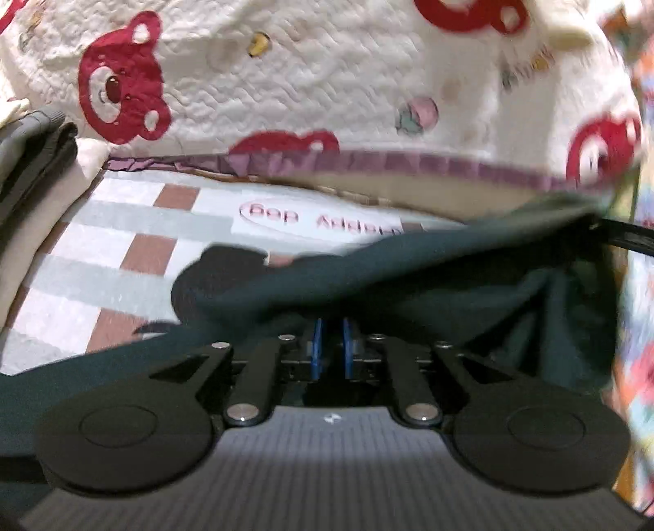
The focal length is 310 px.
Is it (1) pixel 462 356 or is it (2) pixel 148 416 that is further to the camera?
(1) pixel 462 356

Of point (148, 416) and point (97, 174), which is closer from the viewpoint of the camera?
point (148, 416)

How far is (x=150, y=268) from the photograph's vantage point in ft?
1.129

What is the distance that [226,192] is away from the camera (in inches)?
19.20

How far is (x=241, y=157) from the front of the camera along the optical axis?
49.8 cm

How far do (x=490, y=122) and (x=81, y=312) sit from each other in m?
0.678

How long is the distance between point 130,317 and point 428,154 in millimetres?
514

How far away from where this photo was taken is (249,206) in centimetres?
47.5

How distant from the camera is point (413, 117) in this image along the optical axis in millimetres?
461

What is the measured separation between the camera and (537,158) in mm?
479

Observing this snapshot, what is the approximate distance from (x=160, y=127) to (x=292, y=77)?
24.4 centimetres

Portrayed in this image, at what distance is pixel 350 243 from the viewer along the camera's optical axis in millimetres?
476

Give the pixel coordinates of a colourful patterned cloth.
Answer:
(642, 306)

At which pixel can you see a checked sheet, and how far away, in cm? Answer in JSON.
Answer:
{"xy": [102, 253], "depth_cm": 33.4}

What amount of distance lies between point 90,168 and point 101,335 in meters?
0.314

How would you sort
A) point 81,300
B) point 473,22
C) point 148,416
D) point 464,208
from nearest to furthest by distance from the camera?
point 148,416, point 81,300, point 473,22, point 464,208

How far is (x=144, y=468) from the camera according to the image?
0.037m

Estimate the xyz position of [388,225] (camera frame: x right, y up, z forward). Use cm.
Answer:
(10.1, 4.7, 53.6)

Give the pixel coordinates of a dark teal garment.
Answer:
(368, 278)

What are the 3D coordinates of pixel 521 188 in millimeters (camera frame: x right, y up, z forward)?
(382, 127, 518)
